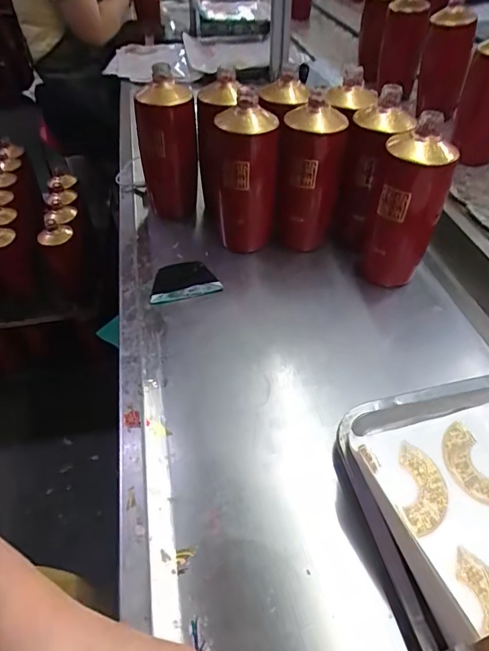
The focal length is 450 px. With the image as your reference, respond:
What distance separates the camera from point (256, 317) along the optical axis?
0.557m

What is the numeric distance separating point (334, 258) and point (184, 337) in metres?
0.270

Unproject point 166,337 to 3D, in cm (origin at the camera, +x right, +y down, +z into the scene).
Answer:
(-9.0, 1.4, 52.0)

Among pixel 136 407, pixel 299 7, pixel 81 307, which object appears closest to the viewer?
pixel 136 407

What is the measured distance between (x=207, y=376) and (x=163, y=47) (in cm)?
126.2

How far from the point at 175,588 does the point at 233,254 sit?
428 mm

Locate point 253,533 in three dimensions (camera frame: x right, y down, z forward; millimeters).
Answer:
(7, 169, 362)

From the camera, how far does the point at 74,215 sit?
1051 millimetres

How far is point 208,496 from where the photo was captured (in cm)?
38.6

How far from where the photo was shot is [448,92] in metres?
0.916

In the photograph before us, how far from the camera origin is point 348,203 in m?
0.611

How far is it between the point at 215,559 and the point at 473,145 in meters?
0.765

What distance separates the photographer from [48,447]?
1171mm

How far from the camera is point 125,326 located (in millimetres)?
519

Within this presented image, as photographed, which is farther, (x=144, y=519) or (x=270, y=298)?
(x=270, y=298)

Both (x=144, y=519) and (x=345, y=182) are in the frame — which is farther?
(x=345, y=182)

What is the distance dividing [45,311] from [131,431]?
0.723 meters

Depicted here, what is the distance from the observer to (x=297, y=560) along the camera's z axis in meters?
0.349

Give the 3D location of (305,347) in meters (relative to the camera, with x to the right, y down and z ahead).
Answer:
(0.072, 0.026, 0.532)

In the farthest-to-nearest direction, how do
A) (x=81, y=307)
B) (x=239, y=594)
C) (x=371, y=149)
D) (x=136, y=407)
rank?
(x=81, y=307)
(x=371, y=149)
(x=136, y=407)
(x=239, y=594)

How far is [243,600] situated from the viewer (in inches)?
13.04

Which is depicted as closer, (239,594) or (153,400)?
(239,594)

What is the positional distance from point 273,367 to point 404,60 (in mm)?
753
